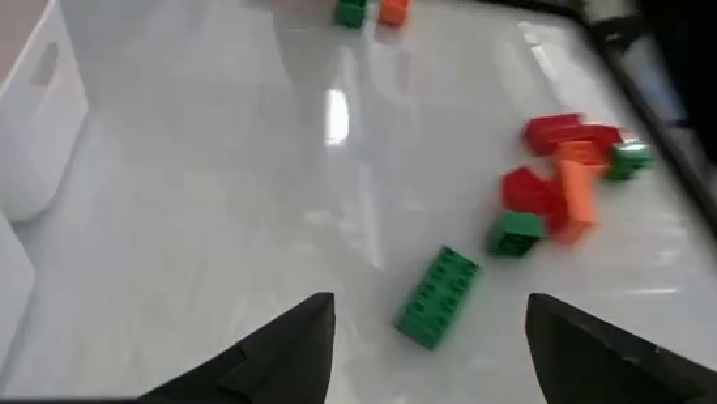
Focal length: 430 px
need to line up on the green block at <354, 21>, how much each way
Report lengths in inches. Slide 2.1 inches left and 4.4 inches up.
Side of the red block at <540, 128> with respect to the end effector: left or right? Looks like right.
What distance is the orange block at <573, 175> from the robot's fingertips (inches)? roughly 11.1 inches
How far sideways must you move the gripper to be aligned with the small green studded plastic brick at <435, 302> (inches)? It comes to 0.6 inches right.
